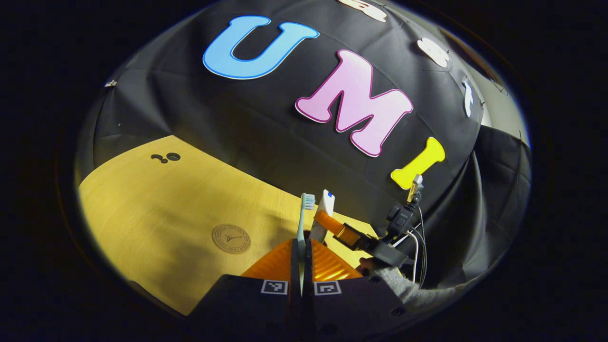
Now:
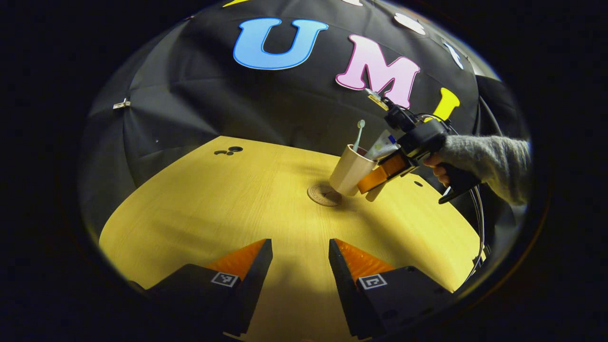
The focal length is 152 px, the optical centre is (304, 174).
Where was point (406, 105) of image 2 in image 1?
[375, 152]
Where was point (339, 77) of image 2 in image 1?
[300, 101]
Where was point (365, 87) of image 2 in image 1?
[329, 120]
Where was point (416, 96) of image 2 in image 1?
[393, 142]
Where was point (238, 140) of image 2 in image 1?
[182, 146]
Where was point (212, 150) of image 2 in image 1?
[152, 152]
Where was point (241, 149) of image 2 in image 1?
[178, 158]
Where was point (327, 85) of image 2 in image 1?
[284, 108]
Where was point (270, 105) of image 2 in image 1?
[220, 117]
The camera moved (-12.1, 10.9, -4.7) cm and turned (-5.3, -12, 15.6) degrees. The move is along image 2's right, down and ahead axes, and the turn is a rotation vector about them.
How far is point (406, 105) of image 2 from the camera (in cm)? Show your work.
In image 1: (375, 152)
Lens distortion: too large to triangulate
Depth by eye ≈ 48.6 cm
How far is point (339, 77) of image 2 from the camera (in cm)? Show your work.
In image 1: (300, 101)
Lens distortion: too large to triangulate
Depth by eye ≈ 42.4 cm
